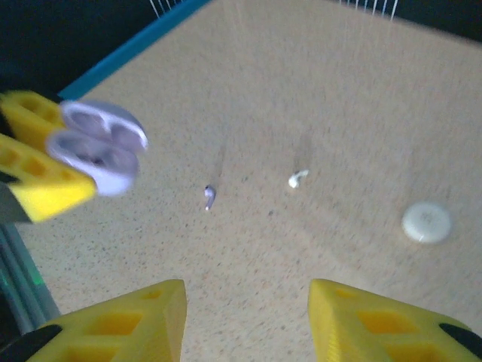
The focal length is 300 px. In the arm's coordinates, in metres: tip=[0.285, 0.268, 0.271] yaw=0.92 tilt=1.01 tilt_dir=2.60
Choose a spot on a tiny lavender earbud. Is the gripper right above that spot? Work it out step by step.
Tiny lavender earbud: pixel (209, 192)
Going straight down, the gripper lands at: (289, 339)
Gap right in the picture ≈ -0.093 m
Gap up in the picture ≈ 0.182 m
Picture right, in the arm's axes = (cos(yaw), sin(yaw)) = (cos(0.92), sin(0.92)) = (0.606, 0.796)
Picture up, in the arm's axes = (-sin(yaw), cos(yaw)) = (-0.796, 0.606)
Move = gap right · picture right + gap up · picture up = -0.093 · (0.606, 0.796) + 0.182 · (-0.796, 0.606) = (-0.201, 0.036) m
New position = tip + move = (0.285, 0.268) + (-0.201, 0.036) = (0.084, 0.304) m
Length of the move = √((-0.201)² + 0.036²) = 0.204 m
Lined up (within 0.02 m)? 0.204 ≥ 0.02, so no
